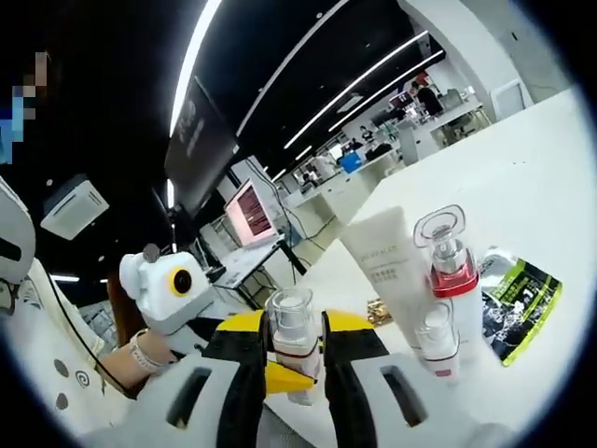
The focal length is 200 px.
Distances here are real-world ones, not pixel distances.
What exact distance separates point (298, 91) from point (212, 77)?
6.049 ft

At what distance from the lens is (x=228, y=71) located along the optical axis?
1.93 metres

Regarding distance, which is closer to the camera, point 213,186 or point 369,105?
point 213,186

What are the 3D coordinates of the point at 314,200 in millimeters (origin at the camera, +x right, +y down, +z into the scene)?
(359, -466, 3700)

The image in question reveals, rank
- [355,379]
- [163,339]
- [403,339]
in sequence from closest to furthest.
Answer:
[355,379]
[163,339]
[403,339]

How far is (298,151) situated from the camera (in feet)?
16.52

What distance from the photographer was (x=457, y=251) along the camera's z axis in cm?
9.4

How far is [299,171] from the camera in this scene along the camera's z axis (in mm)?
5089

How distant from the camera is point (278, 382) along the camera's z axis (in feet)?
0.34

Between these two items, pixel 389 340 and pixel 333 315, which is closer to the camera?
pixel 333 315

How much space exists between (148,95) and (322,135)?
441.1 cm

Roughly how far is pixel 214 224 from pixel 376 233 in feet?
17.19

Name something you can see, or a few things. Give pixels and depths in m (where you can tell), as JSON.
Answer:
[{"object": "green-black packet", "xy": [518, 303]}, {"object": "small clear-capped bottle", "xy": [437, 341]}, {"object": "tube", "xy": [382, 257], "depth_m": 0.133}]

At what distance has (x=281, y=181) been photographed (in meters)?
5.22

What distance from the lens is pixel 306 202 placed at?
3662 millimetres

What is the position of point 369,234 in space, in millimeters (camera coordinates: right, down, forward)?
(53, 7, 133)

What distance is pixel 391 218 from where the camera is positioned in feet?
0.39

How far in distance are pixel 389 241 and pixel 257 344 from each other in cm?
10.4
